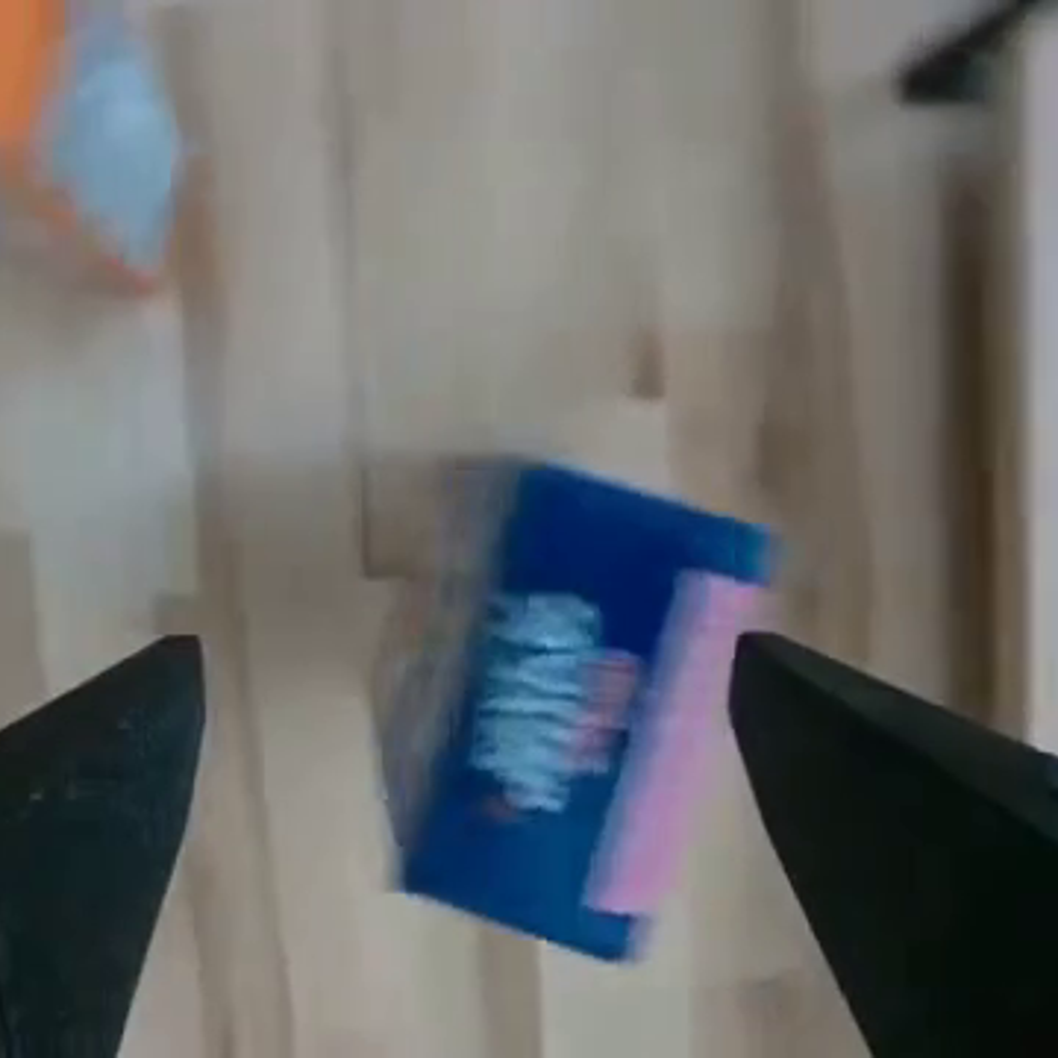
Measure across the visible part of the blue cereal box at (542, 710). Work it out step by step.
Physical size ≈ 6.9 cm
Edges: (479, 916), (613, 484)
Size in the image = √((613 - 479)² + (916 - 484)²) = 452 px
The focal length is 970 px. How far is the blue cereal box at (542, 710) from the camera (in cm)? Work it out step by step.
Distance from the camera = focal length × physical size / size in the image = 970 × 6.9 / 452 = 14.8 cm
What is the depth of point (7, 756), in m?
0.075
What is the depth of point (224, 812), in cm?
26.8
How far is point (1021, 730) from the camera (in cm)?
23.8
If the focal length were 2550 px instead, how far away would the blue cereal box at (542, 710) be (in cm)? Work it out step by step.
Distance from the camera = focal length × physical size / size in the image = 2550 × 6.9 / 452 = 38.9 cm
